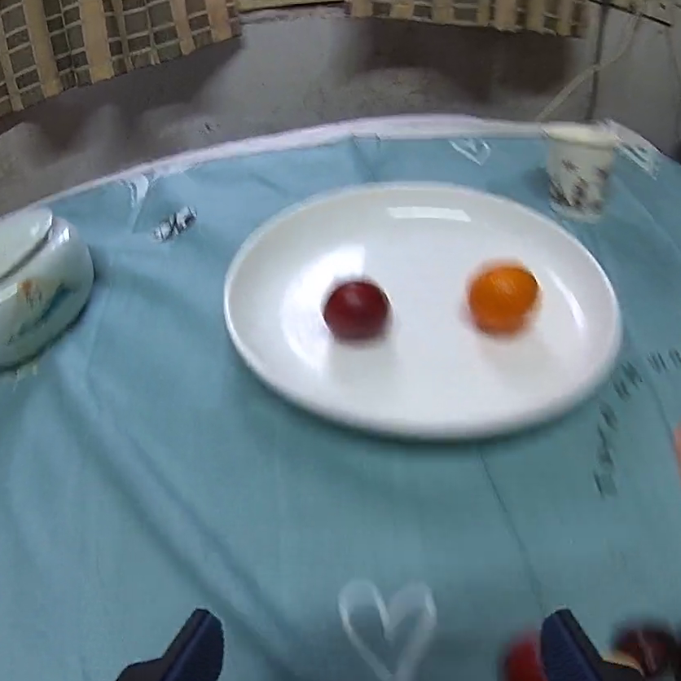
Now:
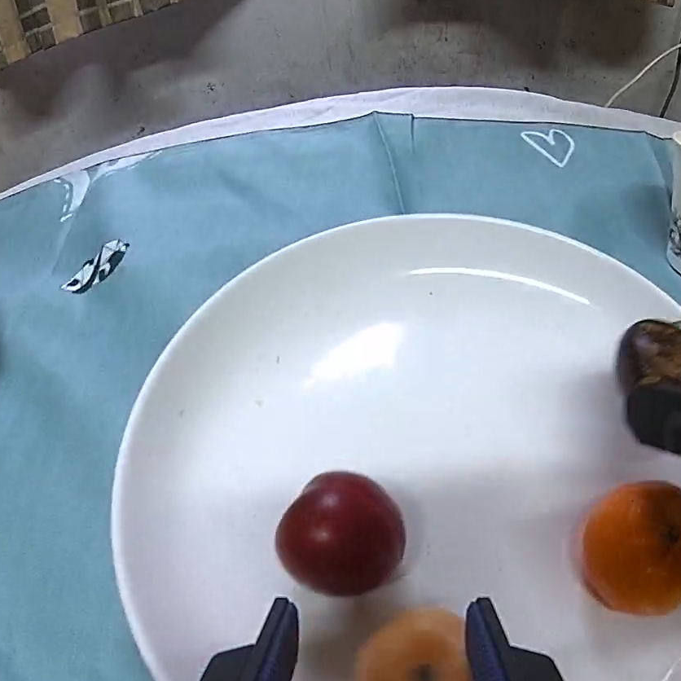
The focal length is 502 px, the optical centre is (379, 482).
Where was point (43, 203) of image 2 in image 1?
[113, 195]
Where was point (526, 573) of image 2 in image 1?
[462, 340]
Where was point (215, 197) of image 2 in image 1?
[251, 187]
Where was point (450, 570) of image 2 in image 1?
[418, 340]
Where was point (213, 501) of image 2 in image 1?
[279, 316]
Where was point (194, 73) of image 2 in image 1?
[194, 116]
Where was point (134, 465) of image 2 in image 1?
[236, 291]
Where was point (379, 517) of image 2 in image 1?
[378, 293]
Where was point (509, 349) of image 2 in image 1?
[443, 249]
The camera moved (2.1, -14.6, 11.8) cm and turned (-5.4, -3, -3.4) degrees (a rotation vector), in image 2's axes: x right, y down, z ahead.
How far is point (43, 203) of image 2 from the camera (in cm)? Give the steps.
Match in image 1: (113, 195)
Lens distortion: too large to triangulate
Depth ~ 29.0 cm
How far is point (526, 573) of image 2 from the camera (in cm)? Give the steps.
Match in image 1: (462, 340)
Lens distortion: too large to triangulate
Depth ~ 17.2 cm
